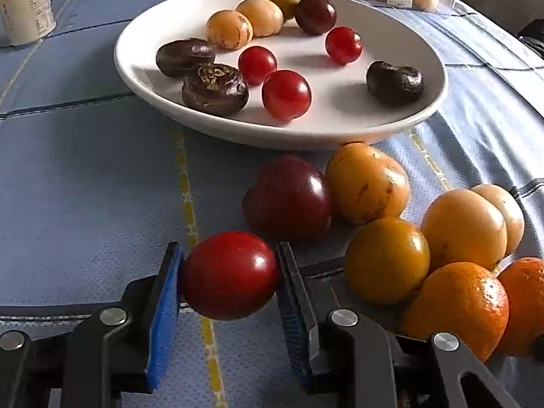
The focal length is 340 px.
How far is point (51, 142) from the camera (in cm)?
21.2
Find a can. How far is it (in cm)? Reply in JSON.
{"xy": [25, 5], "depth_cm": 30.2}
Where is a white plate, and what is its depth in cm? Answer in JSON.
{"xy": [284, 131], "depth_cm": 16.0}
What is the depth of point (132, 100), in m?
0.244
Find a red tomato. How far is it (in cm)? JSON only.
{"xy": [228, 275], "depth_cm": 10.2}
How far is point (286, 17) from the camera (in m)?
0.312
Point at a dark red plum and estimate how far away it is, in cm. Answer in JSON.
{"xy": [287, 198], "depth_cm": 14.0}
